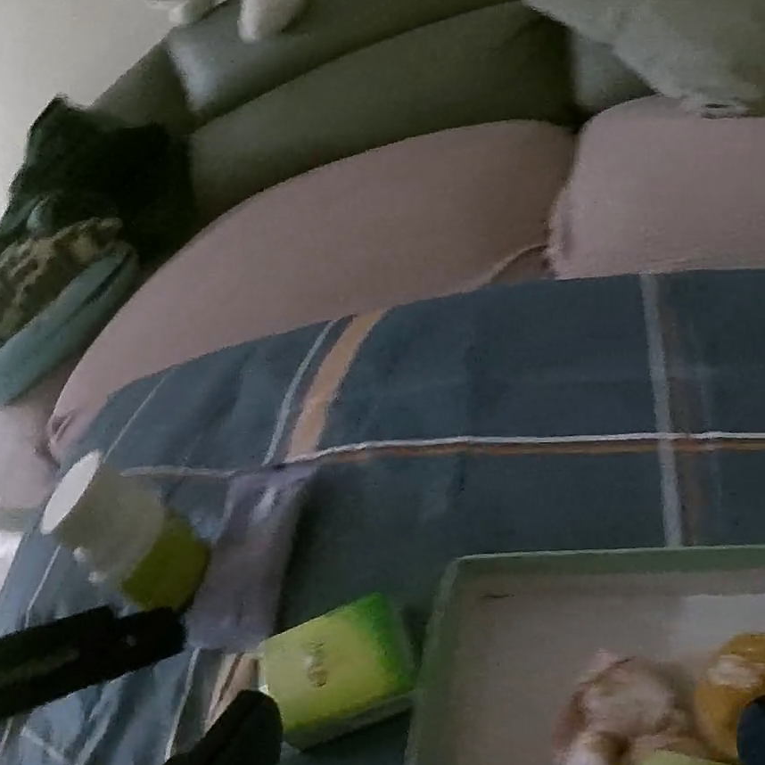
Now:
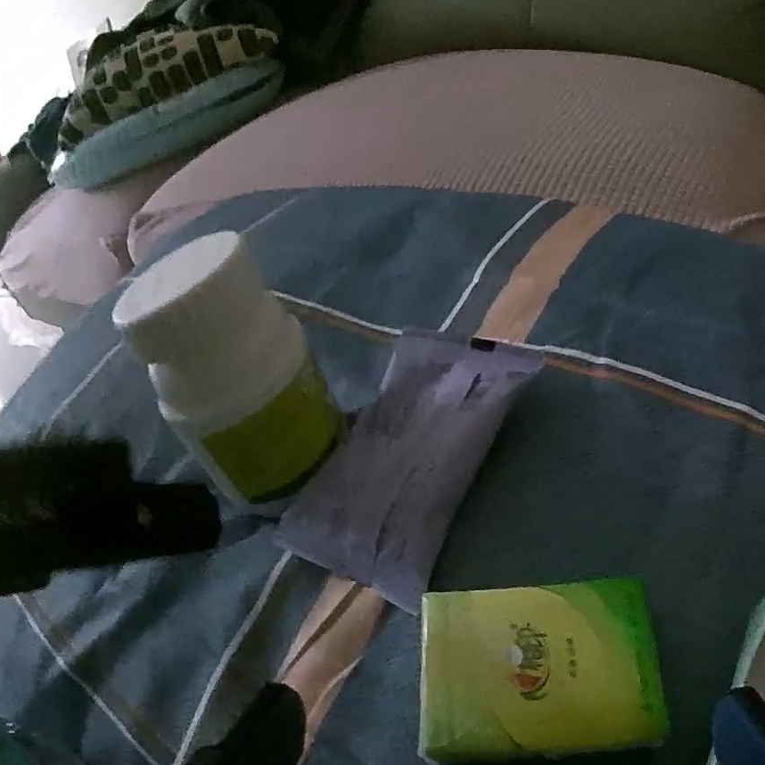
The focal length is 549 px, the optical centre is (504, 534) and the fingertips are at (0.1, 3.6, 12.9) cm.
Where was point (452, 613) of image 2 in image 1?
[274, 650]
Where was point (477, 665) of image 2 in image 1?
[291, 676]
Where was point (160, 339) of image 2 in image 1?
[75, 532]
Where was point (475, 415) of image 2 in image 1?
[278, 518]
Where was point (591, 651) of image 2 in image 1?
[350, 645]
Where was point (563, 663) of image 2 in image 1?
[334, 658]
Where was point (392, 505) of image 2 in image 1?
[239, 596]
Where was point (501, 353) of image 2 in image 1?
[292, 468]
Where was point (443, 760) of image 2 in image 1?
[299, 746]
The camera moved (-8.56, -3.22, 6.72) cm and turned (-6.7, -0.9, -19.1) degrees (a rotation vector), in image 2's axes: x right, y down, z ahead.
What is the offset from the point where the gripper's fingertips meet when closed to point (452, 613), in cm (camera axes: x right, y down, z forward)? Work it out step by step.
Match in image 1: (274, 650)
Lens distortion: too large to triangulate
Depth by eye: about 14.9 cm
Right of the camera = (x - centre x) * depth / focal length = (452 - 504) * 14.9 / 549 = -1.4 cm
Down from the camera = (y - centre y) * depth / focal length = (613 - 534) * 14.9 / 549 = 2.1 cm
Offset = (right, down, depth) - fingertips = (-1.4, 2.1, 14.9) - (0.1, 3.6, 12.9) = (-1.5, -1.5, 2.0) cm
Between the fingers? no
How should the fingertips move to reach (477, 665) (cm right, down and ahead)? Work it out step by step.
Match in image 1: (291, 676)
Lens distortion: too large to triangulate
Depth by eye: about 14.0 cm
Right of the camera = (x - centre x) * depth / focal length = (477 - 504) * 14.0 / 549 = -0.7 cm
Down from the camera = (y - centre y) * depth / focal length = (665 - 534) * 14.0 / 549 = 3.3 cm
Offset = (right, down, depth) - fingertips = (-0.7, 3.3, 14.0) - (0.1, 3.6, 12.9) = (-0.8, -0.3, 1.1) cm
Between the fingers? maybe
